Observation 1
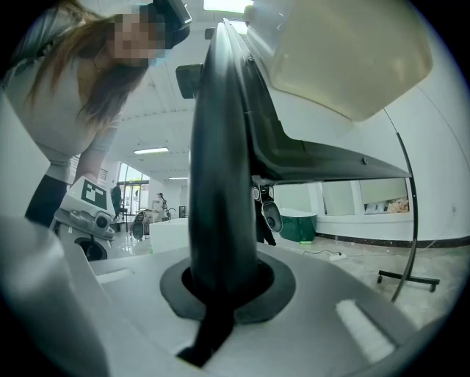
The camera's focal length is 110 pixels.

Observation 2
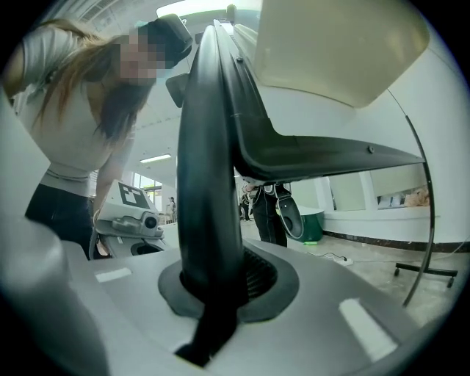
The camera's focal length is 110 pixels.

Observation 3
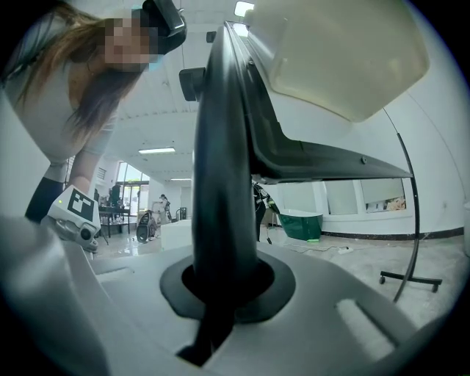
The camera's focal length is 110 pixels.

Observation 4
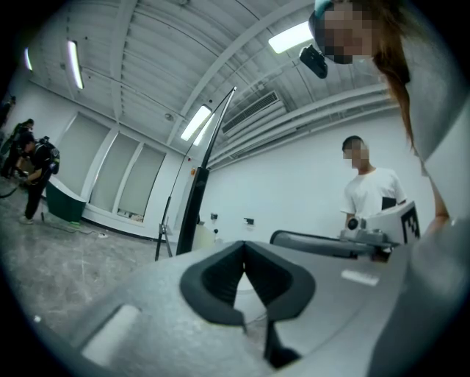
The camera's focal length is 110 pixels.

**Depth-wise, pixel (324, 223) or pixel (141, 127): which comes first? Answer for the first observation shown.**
pixel (324, 223)

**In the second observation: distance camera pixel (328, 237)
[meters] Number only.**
1.4

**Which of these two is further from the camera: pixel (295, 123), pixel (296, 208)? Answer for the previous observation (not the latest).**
pixel (296, 208)

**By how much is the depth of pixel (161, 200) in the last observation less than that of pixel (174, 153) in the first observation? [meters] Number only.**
0.9

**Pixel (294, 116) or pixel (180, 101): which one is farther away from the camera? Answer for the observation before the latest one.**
pixel (294, 116)

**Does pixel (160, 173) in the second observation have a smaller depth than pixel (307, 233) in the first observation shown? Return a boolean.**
False

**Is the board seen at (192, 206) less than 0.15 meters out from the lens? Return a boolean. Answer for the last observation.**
False

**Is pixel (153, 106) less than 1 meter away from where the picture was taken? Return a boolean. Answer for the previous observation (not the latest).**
False

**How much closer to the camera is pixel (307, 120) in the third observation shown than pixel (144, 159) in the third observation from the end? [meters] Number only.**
0.7

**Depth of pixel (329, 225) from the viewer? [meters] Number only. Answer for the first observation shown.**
1.6

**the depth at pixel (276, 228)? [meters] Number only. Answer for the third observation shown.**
3.6

